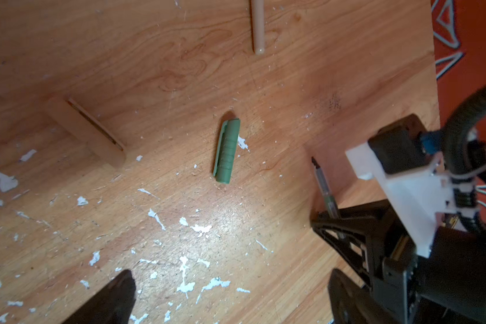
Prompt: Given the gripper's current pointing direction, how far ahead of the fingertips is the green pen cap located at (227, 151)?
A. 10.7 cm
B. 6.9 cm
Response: A

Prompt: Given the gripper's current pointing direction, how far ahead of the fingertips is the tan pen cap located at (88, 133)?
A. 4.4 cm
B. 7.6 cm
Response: B

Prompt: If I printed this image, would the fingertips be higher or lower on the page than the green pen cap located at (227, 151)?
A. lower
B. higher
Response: A

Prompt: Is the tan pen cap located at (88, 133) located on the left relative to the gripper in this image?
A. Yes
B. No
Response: A

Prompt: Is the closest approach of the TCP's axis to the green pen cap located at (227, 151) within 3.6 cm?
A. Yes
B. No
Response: A

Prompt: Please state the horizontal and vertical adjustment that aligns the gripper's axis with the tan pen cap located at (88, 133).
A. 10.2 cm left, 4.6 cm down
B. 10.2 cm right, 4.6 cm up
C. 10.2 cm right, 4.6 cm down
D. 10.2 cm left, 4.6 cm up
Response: D

